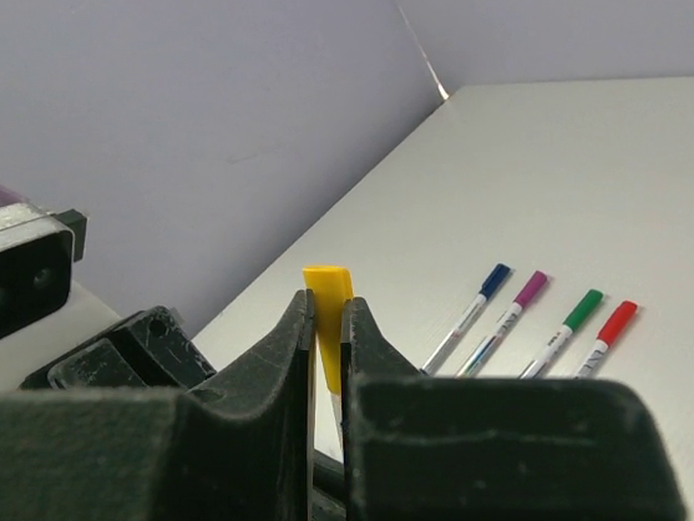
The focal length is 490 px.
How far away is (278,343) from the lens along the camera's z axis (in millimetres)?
103

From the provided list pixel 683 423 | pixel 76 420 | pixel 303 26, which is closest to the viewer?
pixel 76 420

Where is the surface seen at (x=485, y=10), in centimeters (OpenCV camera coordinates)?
(20.0, -36.1, 69.0)

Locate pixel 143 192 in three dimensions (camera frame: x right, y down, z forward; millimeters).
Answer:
(-279, -94, 675)

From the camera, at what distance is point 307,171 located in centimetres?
79.8

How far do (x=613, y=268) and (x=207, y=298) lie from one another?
566mm

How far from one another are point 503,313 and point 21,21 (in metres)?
0.62

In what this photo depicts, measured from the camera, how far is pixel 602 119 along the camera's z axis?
57.5 centimetres

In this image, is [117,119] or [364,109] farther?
[364,109]

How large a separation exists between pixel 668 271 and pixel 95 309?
16.21 inches

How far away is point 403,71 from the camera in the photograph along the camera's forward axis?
2.784ft

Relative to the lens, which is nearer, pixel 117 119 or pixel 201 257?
pixel 117 119

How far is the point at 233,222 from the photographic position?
75.5cm

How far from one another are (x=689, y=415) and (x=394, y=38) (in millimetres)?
714

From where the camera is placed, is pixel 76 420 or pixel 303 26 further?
pixel 303 26

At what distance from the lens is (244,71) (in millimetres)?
705

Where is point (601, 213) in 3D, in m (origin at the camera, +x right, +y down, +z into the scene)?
(0.249, -0.046, 0.473)

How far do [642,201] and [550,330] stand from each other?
6.51 inches

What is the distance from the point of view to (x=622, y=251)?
0.43 meters

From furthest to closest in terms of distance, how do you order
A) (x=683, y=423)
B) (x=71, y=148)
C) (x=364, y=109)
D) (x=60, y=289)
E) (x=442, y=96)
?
1. (x=442, y=96)
2. (x=364, y=109)
3. (x=71, y=148)
4. (x=683, y=423)
5. (x=60, y=289)

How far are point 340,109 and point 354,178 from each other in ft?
0.40

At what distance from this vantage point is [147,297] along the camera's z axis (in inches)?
28.16

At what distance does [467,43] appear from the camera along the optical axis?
29.98 inches
